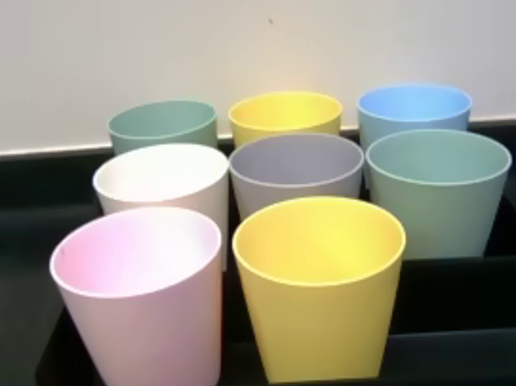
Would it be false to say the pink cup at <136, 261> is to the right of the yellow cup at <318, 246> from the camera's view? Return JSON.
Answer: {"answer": "yes"}
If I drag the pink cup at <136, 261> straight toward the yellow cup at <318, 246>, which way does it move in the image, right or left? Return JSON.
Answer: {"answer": "right"}
